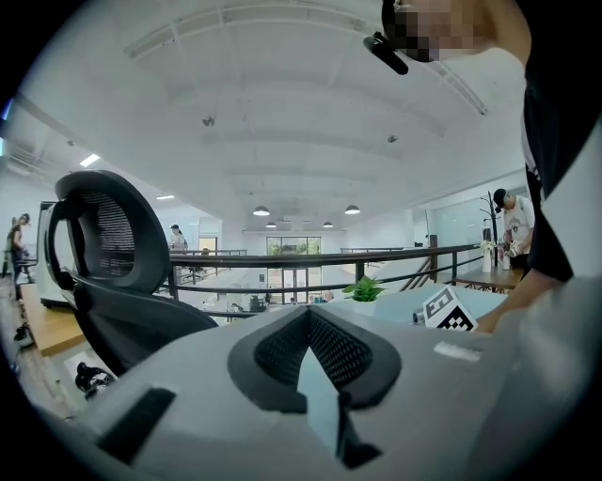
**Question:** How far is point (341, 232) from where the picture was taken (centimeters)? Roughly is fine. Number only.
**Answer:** 643

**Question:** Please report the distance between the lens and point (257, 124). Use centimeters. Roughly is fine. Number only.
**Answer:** 253

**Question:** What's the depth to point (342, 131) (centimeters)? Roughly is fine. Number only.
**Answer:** 279

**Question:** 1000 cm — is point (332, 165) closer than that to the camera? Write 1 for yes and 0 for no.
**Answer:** 1

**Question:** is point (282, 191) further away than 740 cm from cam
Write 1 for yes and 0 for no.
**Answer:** 0

